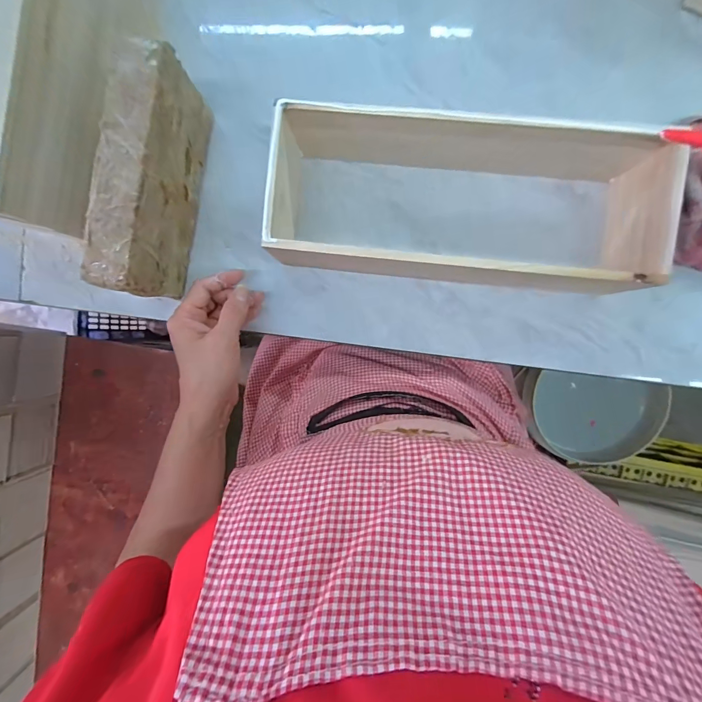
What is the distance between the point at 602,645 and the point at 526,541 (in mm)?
42

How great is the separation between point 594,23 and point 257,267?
0.429m

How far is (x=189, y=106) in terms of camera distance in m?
0.345

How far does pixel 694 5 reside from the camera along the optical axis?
14.03 inches

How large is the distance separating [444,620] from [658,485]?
2.841 feet

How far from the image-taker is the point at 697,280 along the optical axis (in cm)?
37.1

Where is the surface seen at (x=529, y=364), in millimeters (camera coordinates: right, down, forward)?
(193, 14, 389)

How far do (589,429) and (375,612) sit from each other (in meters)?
0.767

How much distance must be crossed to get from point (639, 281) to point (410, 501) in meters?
0.267

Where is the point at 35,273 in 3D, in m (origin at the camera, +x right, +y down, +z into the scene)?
(-0.369, -0.091, 0.420)

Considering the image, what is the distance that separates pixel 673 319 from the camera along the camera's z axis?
377mm

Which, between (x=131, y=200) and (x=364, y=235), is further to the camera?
(x=364, y=235)

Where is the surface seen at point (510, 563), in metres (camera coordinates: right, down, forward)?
(0.074, 0.098, 0.166)

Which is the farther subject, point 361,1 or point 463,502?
point 361,1

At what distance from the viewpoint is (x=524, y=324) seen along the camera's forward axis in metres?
0.386

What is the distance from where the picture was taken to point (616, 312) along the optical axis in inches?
14.81

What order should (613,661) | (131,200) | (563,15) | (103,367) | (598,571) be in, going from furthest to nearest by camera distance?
(103,367) > (563,15) > (131,200) > (598,571) > (613,661)

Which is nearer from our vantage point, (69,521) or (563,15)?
(563,15)

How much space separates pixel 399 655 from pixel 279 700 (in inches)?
1.83

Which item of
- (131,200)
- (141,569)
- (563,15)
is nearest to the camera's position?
(141,569)

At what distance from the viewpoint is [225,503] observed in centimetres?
20.9

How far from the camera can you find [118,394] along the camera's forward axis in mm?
689

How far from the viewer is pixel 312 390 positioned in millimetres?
424
